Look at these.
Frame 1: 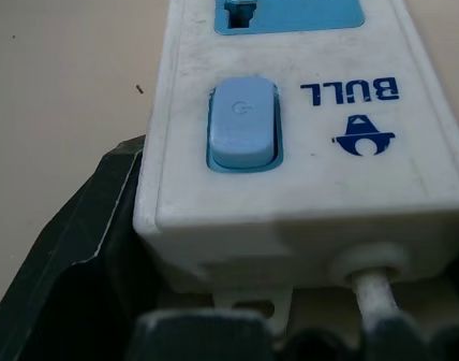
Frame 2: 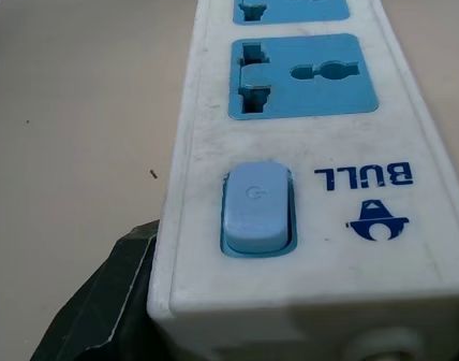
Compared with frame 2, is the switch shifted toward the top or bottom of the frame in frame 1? Top.
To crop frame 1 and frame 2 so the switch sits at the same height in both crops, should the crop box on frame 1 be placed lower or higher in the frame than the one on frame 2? Higher.
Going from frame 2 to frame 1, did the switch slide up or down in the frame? Up.
